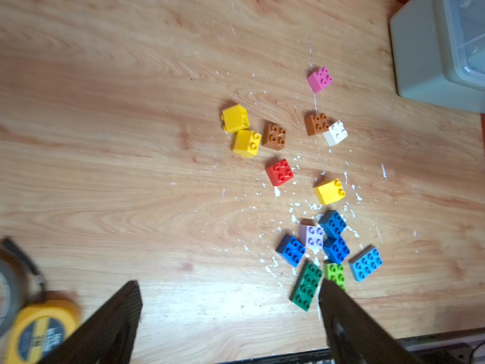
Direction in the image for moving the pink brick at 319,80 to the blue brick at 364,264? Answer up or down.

down

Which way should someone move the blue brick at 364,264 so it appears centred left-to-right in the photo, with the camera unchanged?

left

